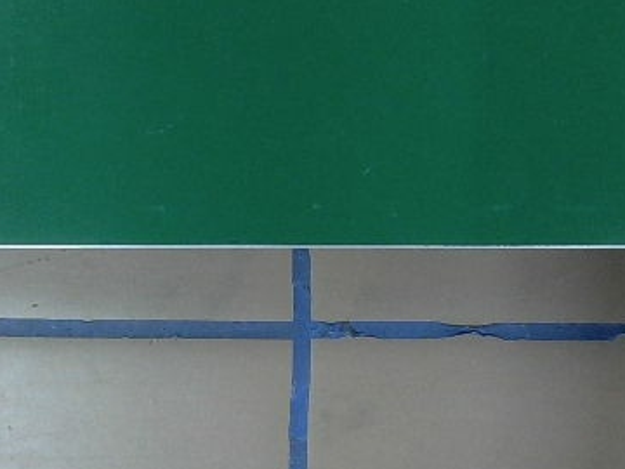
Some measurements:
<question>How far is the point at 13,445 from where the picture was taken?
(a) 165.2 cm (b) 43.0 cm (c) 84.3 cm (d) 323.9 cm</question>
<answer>b</answer>
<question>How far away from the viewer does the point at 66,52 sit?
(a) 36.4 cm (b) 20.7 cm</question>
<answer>a</answer>
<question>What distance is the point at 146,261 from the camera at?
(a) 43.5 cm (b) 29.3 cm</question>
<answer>a</answer>
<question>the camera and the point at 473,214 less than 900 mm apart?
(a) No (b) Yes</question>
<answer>b</answer>
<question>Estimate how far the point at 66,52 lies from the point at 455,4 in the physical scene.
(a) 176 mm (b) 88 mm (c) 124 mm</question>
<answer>a</answer>
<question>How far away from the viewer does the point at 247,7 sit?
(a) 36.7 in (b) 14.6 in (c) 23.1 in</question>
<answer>b</answer>
